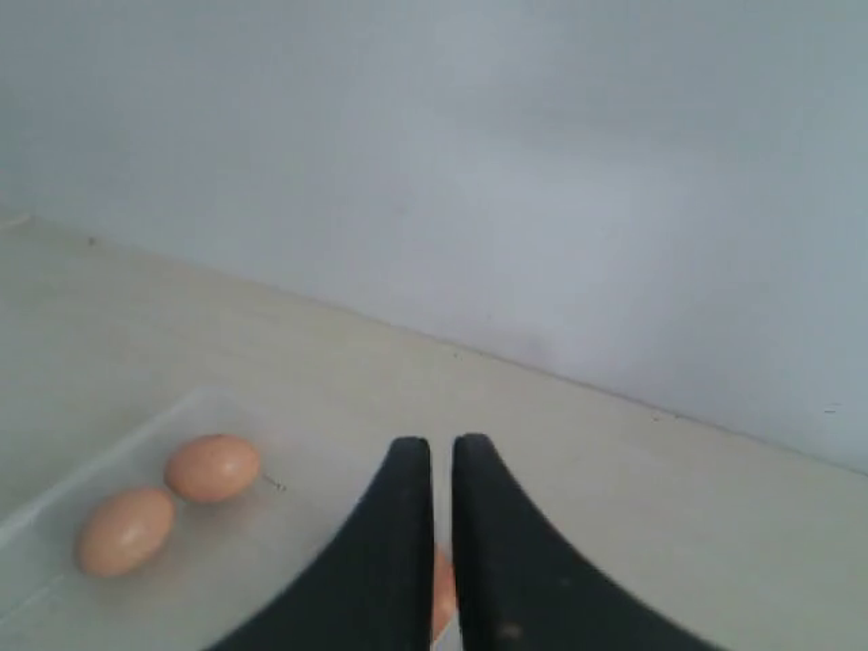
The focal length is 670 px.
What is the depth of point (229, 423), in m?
0.501
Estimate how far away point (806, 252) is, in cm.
39.9
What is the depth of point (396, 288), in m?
0.577
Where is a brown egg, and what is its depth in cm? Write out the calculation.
Position in the image: (128, 528)
Edges: (99, 505), (151, 557)
Size in the image = sqrt((151 - 99)^2 + (557 - 505)^2) = 74 px
True size: about 4.3 cm
Depth = focal length * true size / size in the image = 670 * 4.3 / 74 = 38.9 cm
